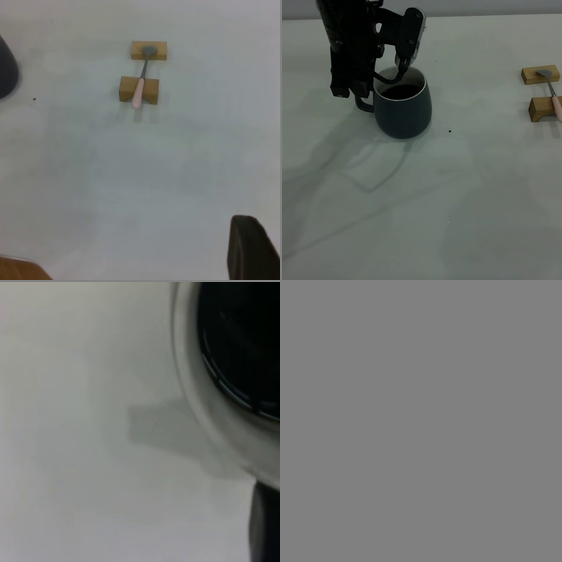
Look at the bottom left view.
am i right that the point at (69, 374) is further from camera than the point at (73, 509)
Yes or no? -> no
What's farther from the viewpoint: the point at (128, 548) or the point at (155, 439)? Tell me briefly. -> The farther one is the point at (128, 548).
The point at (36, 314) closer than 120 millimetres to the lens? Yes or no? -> no
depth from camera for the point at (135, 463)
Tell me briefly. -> Close to 223 millimetres.
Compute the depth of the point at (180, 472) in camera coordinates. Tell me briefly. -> I'd say 219 millimetres.
